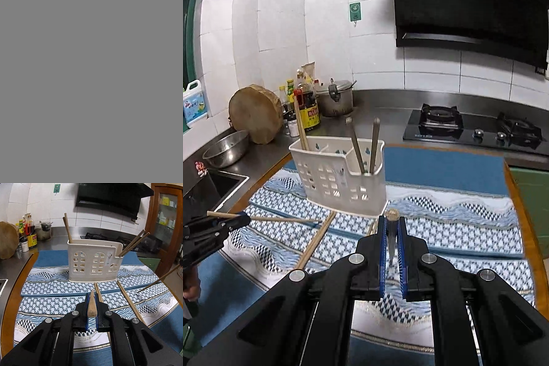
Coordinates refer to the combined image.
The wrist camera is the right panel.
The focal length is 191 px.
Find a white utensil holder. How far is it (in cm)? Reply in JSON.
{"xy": [340, 178], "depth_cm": 33.8}
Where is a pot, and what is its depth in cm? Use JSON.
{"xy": [337, 97], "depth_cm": 89.2}
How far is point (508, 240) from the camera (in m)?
0.30
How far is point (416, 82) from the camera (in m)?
1.03
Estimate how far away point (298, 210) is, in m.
0.40
